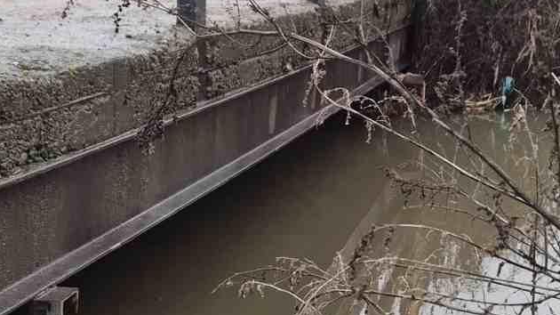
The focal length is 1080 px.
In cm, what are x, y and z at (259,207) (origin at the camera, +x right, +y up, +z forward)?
(-11, -26, 563)

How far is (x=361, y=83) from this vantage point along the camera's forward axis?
21.1 feet

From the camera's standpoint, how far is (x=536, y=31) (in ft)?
21.9

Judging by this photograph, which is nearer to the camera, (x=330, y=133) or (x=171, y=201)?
(x=171, y=201)

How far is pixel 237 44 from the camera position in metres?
4.02

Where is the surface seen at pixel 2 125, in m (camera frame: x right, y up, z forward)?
(-0.69, 0.08, 2.72)

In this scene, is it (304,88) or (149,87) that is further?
(304,88)

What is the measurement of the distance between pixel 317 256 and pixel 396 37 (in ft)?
10.4

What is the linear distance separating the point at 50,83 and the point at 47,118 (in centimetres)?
10

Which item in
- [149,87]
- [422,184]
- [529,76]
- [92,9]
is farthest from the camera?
[529,76]

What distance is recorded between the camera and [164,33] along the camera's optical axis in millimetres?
3842

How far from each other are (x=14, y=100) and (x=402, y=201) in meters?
3.33

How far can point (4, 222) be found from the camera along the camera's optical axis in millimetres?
2730

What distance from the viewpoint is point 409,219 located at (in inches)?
216

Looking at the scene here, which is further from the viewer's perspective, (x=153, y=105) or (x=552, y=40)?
(x=552, y=40)

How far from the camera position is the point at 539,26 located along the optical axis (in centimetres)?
797

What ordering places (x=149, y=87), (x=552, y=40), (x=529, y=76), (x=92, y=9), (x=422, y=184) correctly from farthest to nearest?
(x=529, y=76) > (x=552, y=40) > (x=92, y=9) > (x=149, y=87) > (x=422, y=184)

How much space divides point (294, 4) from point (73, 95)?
2418 millimetres

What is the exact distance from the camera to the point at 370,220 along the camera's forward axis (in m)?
5.59

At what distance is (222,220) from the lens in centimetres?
535

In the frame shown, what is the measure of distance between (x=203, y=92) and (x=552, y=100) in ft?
6.41

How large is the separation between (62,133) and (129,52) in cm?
55

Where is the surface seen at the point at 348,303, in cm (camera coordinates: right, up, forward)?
(27, -57, 421)
